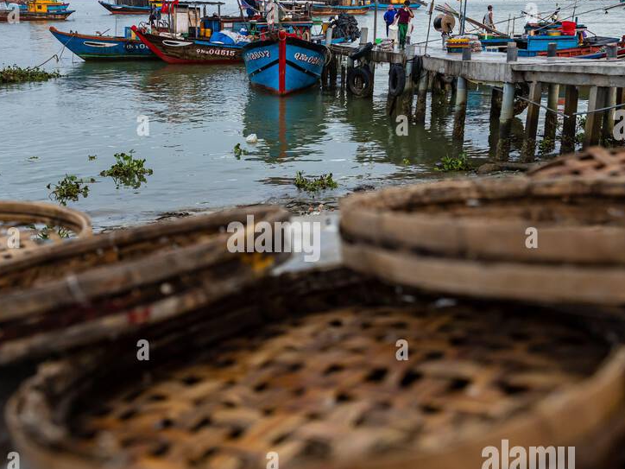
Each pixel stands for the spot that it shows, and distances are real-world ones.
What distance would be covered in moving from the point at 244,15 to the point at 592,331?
179 feet

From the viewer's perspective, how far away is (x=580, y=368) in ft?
6.86

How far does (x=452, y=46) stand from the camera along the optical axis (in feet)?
73.2

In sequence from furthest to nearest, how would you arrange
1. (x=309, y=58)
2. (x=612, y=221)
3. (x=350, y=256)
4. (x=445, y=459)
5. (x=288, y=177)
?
1. (x=309, y=58)
2. (x=288, y=177)
3. (x=612, y=221)
4. (x=350, y=256)
5. (x=445, y=459)

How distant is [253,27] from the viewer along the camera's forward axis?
127ft

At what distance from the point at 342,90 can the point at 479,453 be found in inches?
1053

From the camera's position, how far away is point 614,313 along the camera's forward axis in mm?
2106

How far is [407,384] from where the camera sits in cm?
217

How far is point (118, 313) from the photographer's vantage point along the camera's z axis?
232 cm

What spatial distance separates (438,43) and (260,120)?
14.5m

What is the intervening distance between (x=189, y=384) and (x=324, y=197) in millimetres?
10128

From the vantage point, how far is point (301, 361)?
2.39m

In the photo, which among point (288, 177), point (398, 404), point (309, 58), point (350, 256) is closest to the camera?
point (398, 404)

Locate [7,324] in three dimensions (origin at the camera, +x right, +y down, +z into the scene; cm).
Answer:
(-96, 28, 228)

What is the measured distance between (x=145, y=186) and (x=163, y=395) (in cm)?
1198

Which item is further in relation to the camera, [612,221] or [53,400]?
[612,221]

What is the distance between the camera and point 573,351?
2236 mm

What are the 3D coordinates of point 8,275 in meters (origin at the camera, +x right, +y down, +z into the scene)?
(-1.29, 0.17, 3.08)

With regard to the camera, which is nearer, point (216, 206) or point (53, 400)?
point (53, 400)

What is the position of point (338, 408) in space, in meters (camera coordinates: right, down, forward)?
(0.07, 0.48, 2.03)

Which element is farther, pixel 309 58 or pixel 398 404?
pixel 309 58

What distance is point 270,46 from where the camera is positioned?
2650 centimetres

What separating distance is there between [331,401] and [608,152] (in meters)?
2.26
